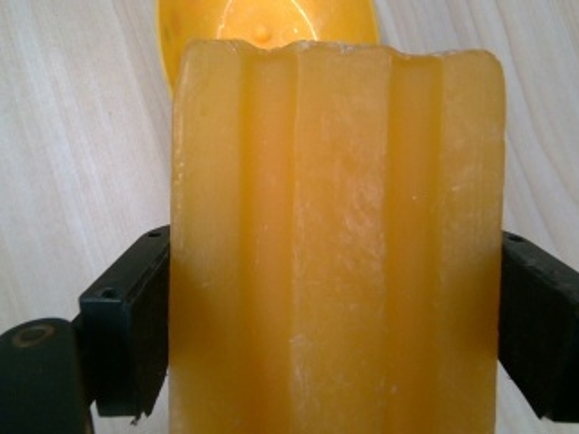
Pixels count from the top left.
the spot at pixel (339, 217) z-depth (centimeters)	7.7
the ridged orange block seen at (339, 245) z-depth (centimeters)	7.7
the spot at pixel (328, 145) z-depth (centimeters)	7.6
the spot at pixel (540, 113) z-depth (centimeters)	19.3
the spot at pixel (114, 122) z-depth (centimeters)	18.4
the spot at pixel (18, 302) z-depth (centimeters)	17.8
